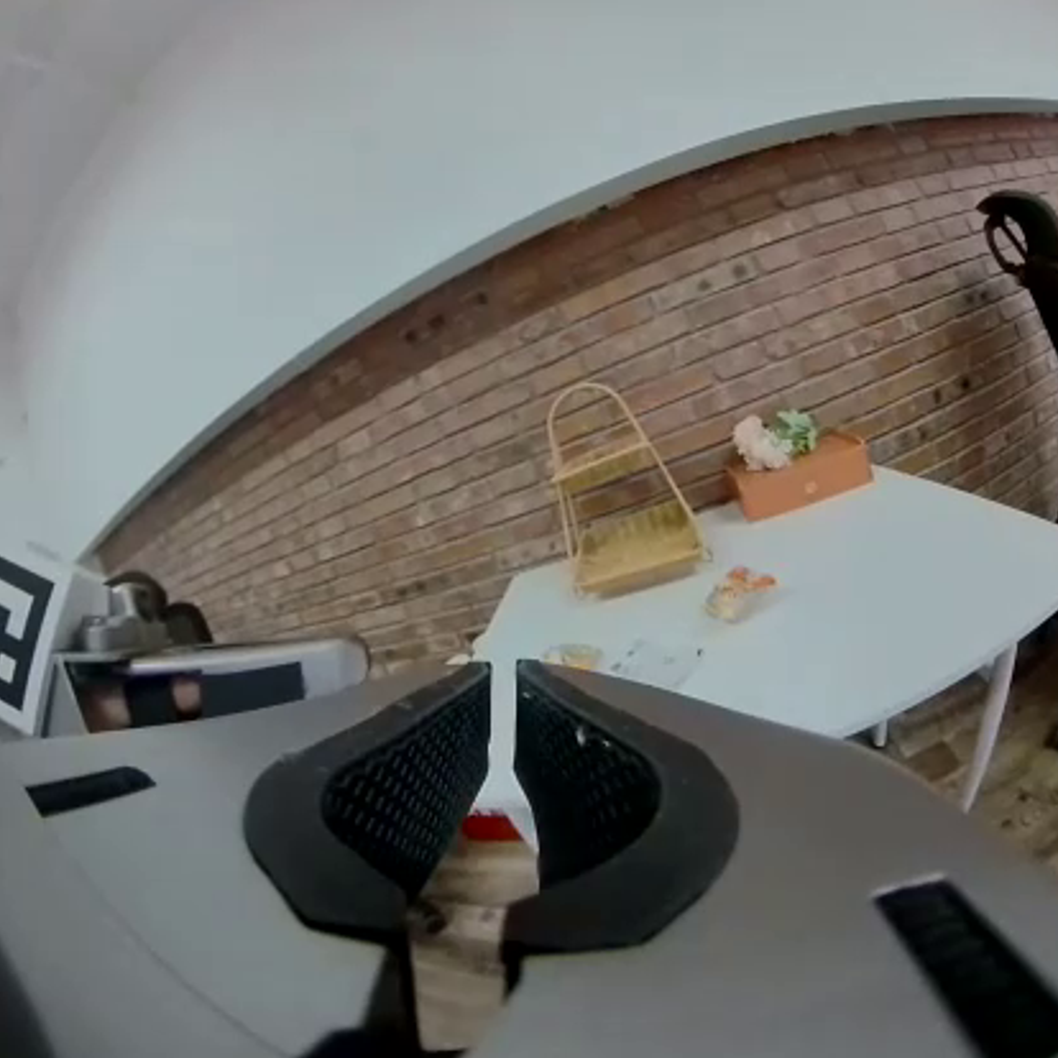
1. Given the pale packet and the basket, return the one closer to the camera.
The pale packet.
2. Not the length, the width: how wide is the basket?
Around 25.1 centimetres.
